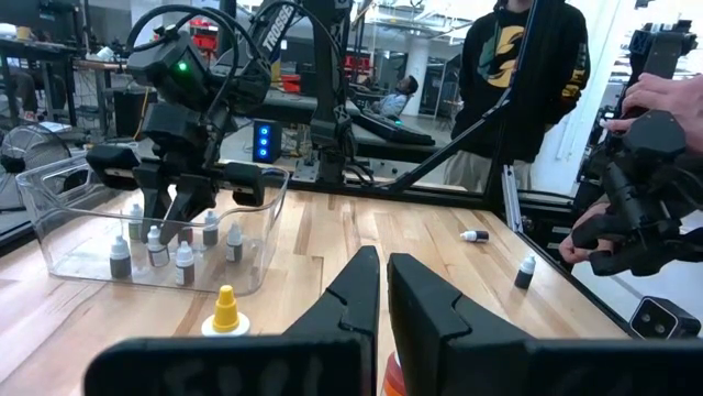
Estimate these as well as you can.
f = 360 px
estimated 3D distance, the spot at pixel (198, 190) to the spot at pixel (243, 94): 4.9 in.
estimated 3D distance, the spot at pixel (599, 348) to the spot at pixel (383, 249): 19.2 in.
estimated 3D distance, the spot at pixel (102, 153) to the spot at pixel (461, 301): 17.3 in.
